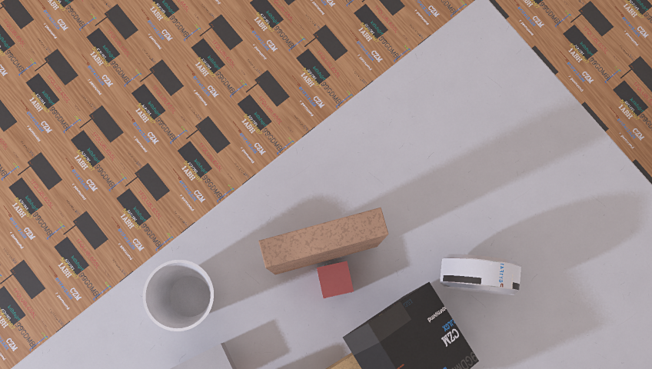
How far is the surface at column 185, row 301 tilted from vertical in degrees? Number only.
90
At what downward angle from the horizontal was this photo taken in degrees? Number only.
81
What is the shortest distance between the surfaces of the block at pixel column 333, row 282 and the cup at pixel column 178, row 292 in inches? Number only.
5
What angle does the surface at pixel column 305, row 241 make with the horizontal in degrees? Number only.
0
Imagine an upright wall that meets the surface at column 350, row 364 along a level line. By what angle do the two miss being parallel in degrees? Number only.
90
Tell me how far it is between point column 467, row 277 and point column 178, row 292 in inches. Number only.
13
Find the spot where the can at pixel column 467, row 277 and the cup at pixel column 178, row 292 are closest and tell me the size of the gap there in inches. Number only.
10
